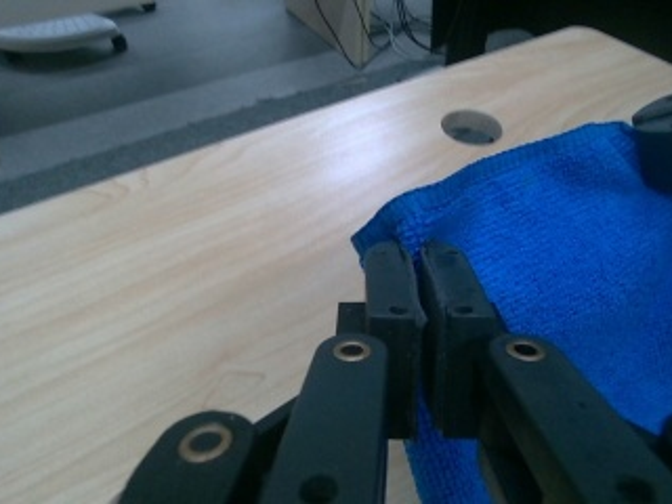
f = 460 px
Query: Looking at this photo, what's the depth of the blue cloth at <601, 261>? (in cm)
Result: 11.5 cm.
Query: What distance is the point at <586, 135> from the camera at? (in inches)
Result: 4.9 in.
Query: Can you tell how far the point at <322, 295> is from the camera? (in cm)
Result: 25.6 cm.
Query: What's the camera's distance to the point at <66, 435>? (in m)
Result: 0.208 m.
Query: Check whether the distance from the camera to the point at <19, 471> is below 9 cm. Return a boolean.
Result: False
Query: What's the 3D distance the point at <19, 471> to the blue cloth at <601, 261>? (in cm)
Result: 23.7 cm.
